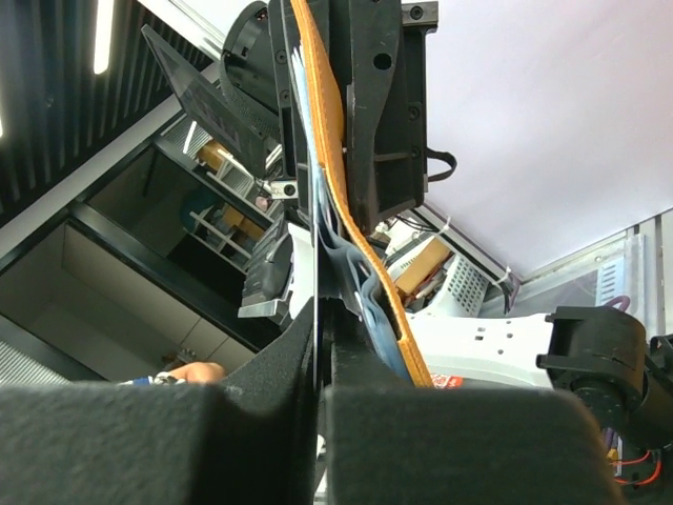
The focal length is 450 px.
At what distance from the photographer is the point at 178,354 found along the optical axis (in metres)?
4.38

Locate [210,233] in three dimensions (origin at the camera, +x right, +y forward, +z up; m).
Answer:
(-1.299, 4.709, 0.203)

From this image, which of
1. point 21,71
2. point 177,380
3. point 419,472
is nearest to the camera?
point 419,472

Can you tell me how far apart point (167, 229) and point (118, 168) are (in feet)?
2.35

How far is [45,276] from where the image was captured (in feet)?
13.17

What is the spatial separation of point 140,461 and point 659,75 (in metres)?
0.62

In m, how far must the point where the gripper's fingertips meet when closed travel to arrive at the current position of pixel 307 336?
0.04

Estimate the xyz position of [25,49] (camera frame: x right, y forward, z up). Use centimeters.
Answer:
(-186.4, 271.4, 121.6)

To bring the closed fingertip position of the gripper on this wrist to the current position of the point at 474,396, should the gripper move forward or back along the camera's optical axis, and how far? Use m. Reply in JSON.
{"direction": "back", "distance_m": 0.115}

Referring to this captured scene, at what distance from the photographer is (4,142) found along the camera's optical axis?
305.4 centimetres

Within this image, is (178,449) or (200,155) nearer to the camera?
(178,449)

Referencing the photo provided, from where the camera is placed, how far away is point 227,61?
284 mm

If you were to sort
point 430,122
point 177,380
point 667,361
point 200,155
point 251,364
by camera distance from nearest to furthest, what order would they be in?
1. point 251,364
2. point 667,361
3. point 430,122
4. point 177,380
5. point 200,155

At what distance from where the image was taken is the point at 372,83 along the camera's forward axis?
0.582ft

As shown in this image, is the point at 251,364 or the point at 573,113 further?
the point at 573,113

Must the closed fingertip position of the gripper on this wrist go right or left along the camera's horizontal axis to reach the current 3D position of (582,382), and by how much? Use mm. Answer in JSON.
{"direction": "right", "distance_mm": 203}

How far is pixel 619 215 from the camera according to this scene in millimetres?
624

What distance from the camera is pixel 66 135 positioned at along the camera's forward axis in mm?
3568

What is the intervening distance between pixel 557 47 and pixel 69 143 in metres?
4.02

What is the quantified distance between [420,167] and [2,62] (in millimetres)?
3309

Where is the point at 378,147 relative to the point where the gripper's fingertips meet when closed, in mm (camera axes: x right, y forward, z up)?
(22, 54, 66)

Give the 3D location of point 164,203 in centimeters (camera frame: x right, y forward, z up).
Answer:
(-174.2, 460.9, 49.7)

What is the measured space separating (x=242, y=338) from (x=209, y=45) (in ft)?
12.05

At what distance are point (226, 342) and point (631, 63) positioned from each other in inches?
159.30

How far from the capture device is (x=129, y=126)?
4325 millimetres

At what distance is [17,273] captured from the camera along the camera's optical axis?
3.64 m
